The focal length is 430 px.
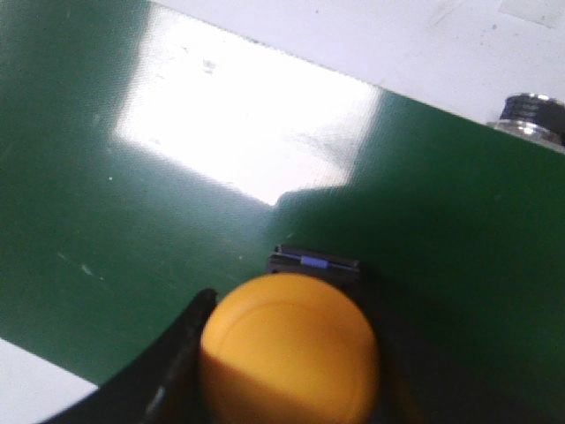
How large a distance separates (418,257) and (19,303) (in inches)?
6.19

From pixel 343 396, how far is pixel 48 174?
0.149 m

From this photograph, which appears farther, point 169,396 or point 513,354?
point 513,354

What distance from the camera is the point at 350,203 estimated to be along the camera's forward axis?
0.163m

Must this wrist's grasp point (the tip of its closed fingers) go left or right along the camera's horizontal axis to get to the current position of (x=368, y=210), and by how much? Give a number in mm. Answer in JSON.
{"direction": "right", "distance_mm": 30}

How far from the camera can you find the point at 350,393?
8.1 cm

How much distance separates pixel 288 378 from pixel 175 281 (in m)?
0.098

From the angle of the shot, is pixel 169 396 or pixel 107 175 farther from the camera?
pixel 107 175

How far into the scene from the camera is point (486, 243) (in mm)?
157

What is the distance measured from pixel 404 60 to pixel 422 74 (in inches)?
0.47

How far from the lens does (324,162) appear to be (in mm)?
164

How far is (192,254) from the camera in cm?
16.9

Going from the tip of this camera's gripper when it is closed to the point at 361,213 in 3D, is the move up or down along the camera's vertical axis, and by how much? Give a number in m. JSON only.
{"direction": "up", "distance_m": 0.028}

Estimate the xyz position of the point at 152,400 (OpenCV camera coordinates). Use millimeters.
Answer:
(-20, 31, 68)

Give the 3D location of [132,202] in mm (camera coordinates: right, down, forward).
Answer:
(-58, 0, 172)

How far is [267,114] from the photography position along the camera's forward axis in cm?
16.6

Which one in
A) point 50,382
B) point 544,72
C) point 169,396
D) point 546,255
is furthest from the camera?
point 50,382

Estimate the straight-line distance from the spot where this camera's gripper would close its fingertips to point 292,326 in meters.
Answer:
0.033

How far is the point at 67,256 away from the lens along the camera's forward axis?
17.4 centimetres

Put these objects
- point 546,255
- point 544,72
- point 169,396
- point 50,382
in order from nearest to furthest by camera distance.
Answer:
1. point 169,396
2. point 546,255
3. point 544,72
4. point 50,382

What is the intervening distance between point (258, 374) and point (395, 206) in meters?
0.097

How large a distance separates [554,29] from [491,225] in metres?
0.136

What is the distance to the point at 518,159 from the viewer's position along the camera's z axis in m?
0.156

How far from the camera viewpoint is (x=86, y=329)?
0.173 metres

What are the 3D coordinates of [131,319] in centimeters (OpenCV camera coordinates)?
(-5.8, 4.6, 17.1)

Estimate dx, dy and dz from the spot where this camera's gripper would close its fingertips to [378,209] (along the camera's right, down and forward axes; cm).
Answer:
(3.4, -2.9, 4.5)

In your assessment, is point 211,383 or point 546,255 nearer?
point 211,383
